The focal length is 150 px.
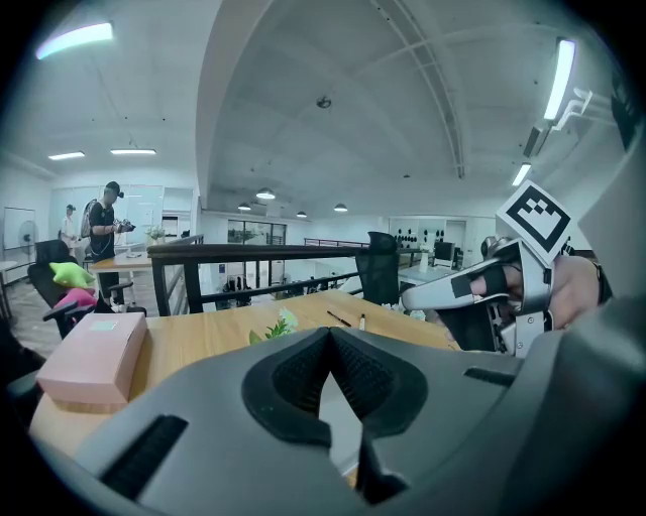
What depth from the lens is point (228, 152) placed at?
137.02 inches

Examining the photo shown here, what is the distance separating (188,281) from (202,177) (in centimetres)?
302.8

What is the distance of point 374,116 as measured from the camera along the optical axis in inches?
91.08

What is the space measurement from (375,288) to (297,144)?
408.3 centimetres

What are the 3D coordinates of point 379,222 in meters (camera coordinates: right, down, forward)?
(2.124, -1.272, 5.761)

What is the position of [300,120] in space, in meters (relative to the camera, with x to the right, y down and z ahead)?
(-0.525, -2.831, 2.576)

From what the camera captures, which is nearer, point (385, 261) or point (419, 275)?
point (385, 261)

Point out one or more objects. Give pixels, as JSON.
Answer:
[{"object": "plant", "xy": [277, 330]}]

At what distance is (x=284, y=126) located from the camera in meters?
2.748

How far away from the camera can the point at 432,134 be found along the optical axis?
94.62 inches

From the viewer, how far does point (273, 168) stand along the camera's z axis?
185.12 inches

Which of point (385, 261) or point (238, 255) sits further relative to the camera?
point (385, 261)

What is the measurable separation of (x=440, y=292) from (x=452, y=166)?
5.569 metres

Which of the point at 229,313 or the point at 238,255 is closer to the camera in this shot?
the point at 229,313

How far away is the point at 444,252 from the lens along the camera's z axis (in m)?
2.980

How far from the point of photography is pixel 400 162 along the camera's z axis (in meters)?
3.942

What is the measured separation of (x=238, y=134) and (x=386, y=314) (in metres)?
4.510

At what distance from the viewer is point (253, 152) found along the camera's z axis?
3669 millimetres
